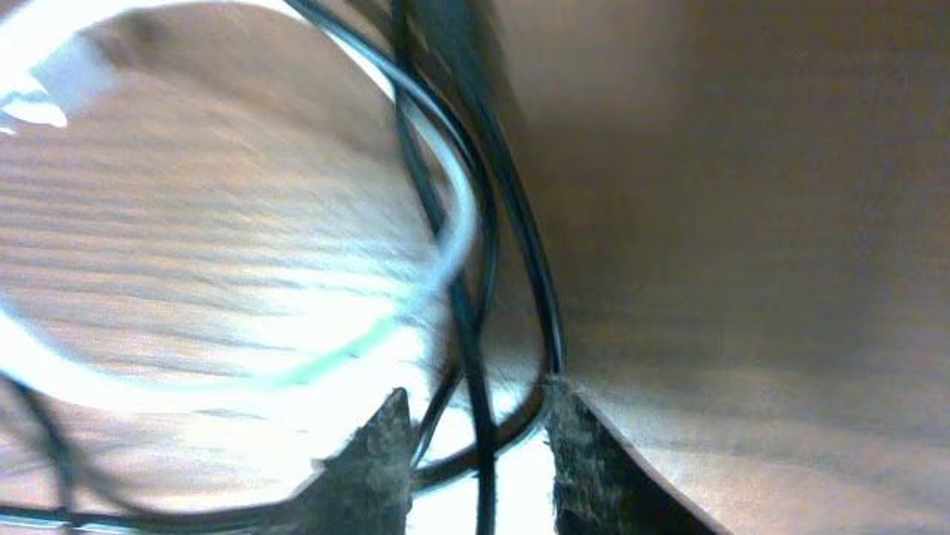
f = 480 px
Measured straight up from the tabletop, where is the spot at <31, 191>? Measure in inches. about 0.0 inches
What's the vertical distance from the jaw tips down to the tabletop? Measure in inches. about 0.6 inches
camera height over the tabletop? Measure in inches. about 4.0 inches
